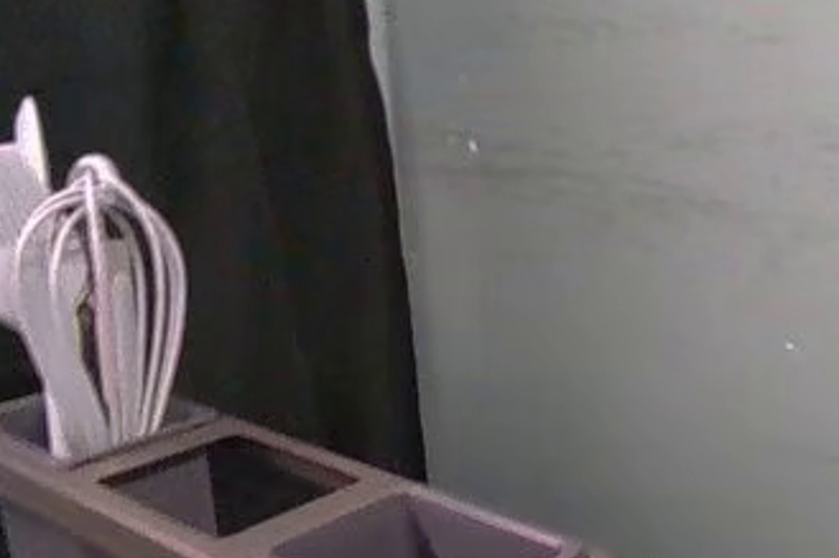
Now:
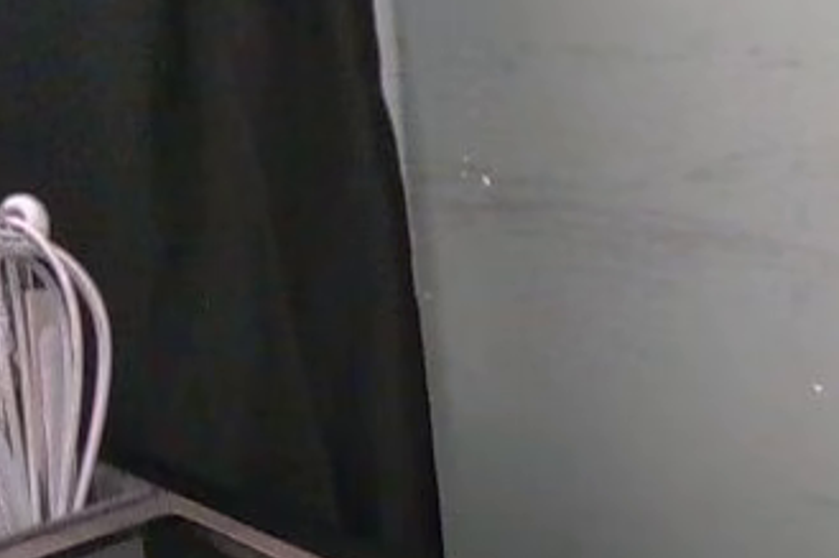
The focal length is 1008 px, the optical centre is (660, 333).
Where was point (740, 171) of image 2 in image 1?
[719, 141]
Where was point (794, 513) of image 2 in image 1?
[766, 464]
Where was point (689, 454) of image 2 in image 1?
[667, 409]
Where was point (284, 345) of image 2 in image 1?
[276, 304]
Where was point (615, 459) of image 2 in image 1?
[596, 414]
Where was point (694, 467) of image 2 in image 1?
[672, 421]
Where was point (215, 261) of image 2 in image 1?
[210, 222]
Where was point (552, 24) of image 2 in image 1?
out of view
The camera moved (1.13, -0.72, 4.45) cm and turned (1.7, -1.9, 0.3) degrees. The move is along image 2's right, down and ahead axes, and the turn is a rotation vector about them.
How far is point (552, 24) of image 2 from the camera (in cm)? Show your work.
In image 1: out of view, so can't triangulate
Estimated depth ≈ 80.7 cm
